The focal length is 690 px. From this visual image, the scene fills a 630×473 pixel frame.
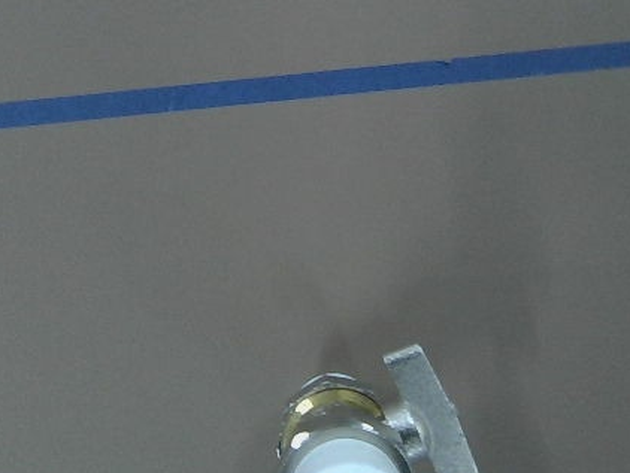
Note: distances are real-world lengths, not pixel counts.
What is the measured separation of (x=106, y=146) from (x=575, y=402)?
0.212m

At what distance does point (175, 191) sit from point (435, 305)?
11.3 centimetres

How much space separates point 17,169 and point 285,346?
128 mm

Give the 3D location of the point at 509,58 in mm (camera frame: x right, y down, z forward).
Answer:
(77, -70, 273)

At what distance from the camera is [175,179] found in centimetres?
27.3

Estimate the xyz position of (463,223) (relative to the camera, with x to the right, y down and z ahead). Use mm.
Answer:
(59, -5, 276)

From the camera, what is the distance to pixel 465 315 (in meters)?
0.279

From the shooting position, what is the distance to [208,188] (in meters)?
0.273

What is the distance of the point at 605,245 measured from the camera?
27.8cm

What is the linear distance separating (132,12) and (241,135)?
0.065 metres

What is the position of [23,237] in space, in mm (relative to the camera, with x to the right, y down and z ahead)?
(-116, 1, 273)

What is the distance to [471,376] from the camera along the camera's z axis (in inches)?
11.02

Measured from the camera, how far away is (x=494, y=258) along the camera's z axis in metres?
0.278

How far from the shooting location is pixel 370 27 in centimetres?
27.1

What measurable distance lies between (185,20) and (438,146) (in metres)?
0.112

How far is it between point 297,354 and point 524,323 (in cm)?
9.1

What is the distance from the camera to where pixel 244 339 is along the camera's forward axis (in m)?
0.277

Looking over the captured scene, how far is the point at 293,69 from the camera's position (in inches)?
10.69
